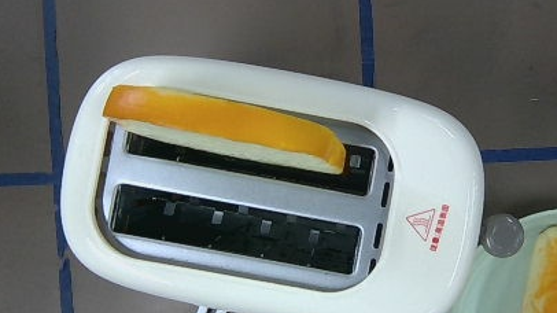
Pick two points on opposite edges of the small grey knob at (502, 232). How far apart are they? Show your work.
Actual size ≈ 2.3 cm
Opposite edges: (502, 214), (502, 257)
Size in pixels = 257 − 214 = 43 px
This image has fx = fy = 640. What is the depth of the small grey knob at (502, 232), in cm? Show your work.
Distance = focal length × actual size / size in pixels = 640 × 2.3 / 43 = 34.2 cm
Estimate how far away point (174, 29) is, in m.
0.492
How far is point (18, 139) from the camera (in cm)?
49.8
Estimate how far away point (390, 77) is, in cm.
49.3
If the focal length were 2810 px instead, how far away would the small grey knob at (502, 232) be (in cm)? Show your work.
Distance = focal length × actual size / size in pixels = 2810 × 2.3 / 43 = 150.3 cm
